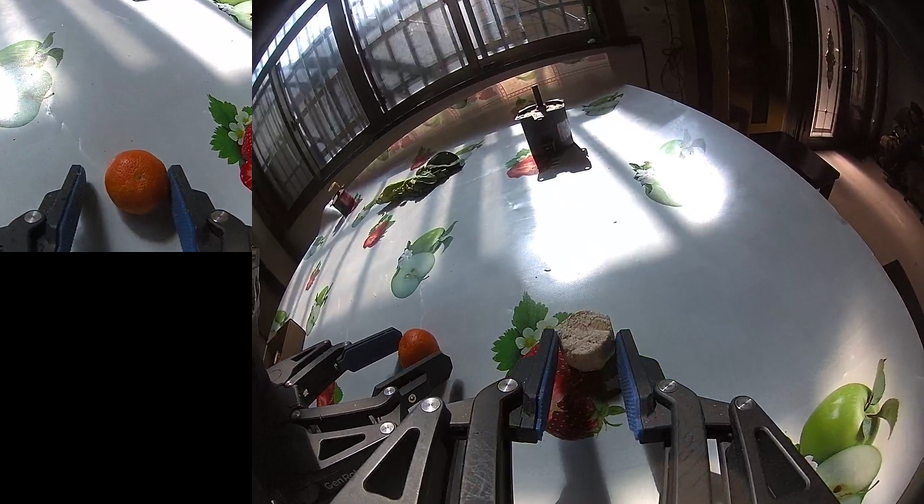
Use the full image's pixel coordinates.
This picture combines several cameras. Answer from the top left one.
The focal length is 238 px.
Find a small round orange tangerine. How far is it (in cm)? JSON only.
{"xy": [135, 182], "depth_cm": 10.0}
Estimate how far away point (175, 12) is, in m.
0.228
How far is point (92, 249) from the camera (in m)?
0.102
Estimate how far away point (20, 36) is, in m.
0.194
